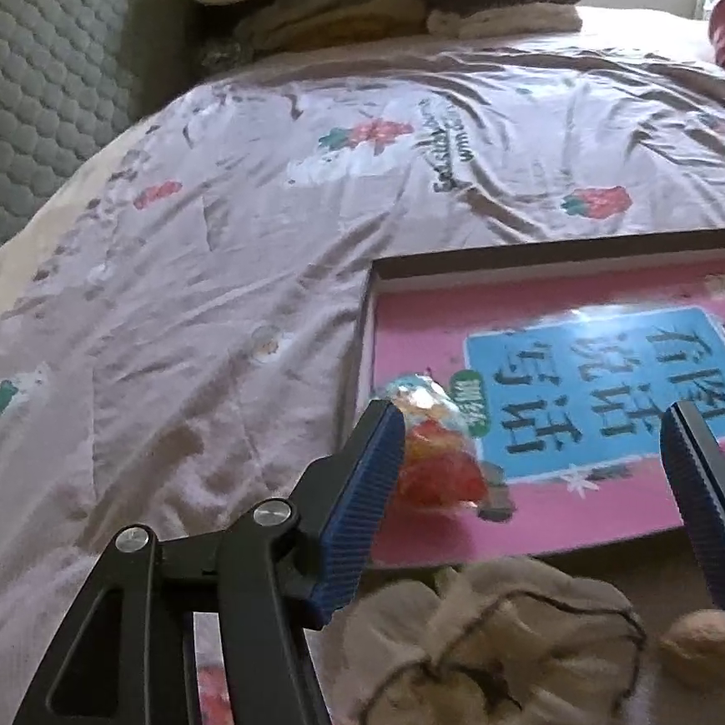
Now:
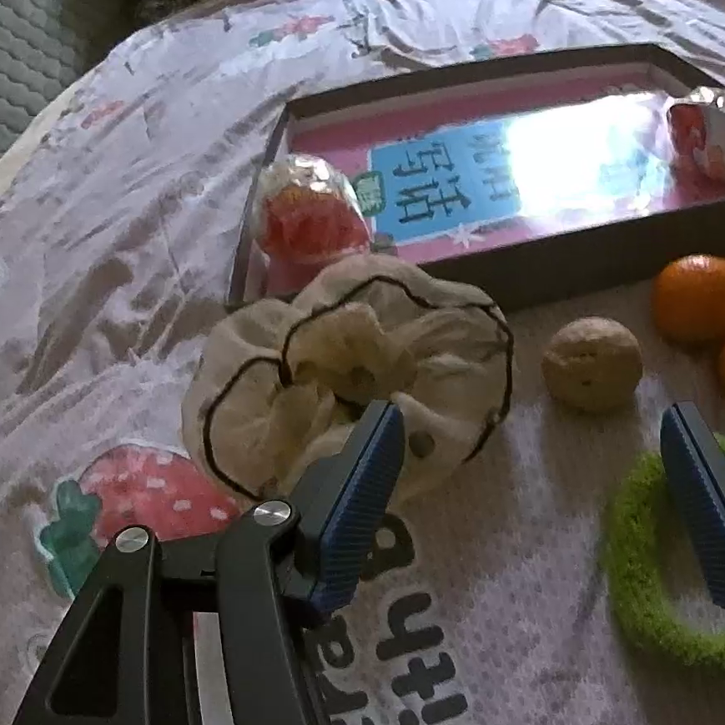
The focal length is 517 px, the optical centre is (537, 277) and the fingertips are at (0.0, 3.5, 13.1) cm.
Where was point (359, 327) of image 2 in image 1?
[503, 628]
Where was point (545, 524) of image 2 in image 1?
out of view
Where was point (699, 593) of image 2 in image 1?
out of view
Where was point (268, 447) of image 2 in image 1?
out of view
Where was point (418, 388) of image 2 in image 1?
[556, 681]
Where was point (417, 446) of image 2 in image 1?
out of view
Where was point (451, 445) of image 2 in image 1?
out of view
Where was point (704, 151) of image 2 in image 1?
out of view
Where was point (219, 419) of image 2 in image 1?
[372, 718]
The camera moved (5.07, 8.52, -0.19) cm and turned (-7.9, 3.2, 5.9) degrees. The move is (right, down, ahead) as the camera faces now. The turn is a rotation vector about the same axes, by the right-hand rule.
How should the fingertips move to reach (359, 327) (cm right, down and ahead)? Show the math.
In image 1: (503, 628)
Lens distortion: too large to triangulate
Depth: about 16.7 cm
Right of the camera: about -6.0 cm
Down from the camera: about 1.7 cm
From the fingertips = (right, down, depth) - fingertips = (-6.0, 1.7, 16.7) - (0.0, 3.5, 13.1) = (-6.0, -1.8, 3.6) cm
Is that point where the fingertips would close? no
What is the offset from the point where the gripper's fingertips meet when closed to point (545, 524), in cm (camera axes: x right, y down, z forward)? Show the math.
In image 1: out of view, so can't triangulate
Depth: about 15.3 cm
Right of the camera: about 0.2 cm
Down from the camera: about 8.0 cm
From the fingertips = (right, down, depth) - fingertips = (0.2, 8.0, 15.3) - (0.0, 3.5, 13.1) = (0.2, 4.5, 2.2) cm
Is that point where the fingertips would close? no
